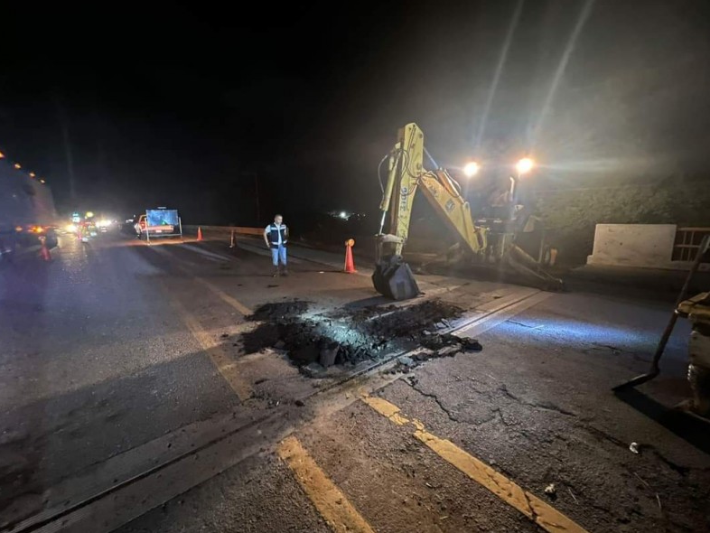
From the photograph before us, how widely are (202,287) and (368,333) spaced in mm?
5344

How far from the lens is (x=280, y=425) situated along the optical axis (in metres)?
2.84

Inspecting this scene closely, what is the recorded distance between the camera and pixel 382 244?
664 centimetres

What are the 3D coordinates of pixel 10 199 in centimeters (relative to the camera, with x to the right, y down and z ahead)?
(-2990, -586, 2663)

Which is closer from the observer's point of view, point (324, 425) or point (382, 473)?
point (382, 473)

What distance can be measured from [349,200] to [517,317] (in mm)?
38201

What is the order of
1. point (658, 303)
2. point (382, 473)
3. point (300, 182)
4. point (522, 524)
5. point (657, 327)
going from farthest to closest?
point (300, 182) → point (658, 303) → point (657, 327) → point (382, 473) → point (522, 524)

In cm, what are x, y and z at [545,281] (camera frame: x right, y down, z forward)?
(503, 39, 809)

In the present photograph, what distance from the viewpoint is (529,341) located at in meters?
4.77

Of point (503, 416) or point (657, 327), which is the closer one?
point (503, 416)

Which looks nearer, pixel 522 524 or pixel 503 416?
pixel 522 524

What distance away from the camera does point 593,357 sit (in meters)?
4.23

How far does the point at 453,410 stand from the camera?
3067 millimetres

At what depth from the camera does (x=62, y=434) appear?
2754 millimetres

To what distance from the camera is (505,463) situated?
239cm

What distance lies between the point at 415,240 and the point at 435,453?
1712cm

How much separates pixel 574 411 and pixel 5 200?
126 ft

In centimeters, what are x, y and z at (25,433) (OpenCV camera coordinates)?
(-295, 149, 276)

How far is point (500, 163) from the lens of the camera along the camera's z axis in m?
8.95

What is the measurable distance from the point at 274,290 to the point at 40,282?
275 inches

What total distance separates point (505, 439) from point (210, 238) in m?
25.6

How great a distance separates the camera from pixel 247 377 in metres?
3.70

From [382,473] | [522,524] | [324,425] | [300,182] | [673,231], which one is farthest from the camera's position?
[300,182]
